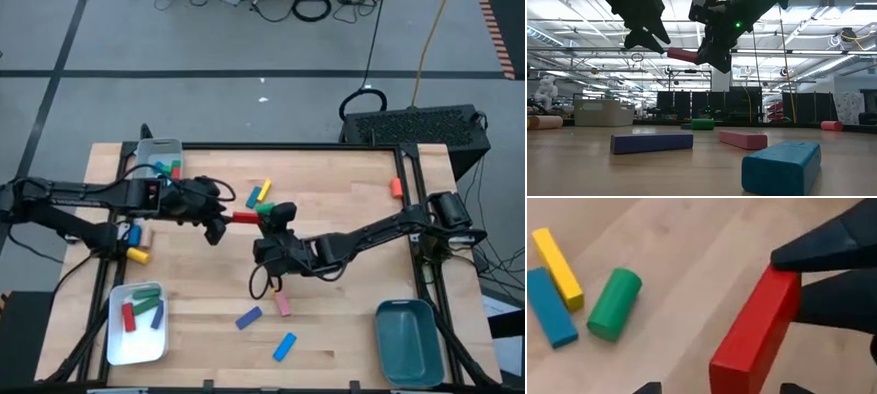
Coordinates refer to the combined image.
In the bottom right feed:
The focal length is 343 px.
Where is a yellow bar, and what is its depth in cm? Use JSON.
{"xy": [558, 267], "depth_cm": 29.8}
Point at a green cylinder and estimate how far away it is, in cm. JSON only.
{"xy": [612, 303], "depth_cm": 29.5}
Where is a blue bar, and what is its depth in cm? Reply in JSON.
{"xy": [547, 306], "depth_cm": 29.0}
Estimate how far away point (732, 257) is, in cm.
38.5
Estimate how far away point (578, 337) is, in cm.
30.2
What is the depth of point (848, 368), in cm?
37.0
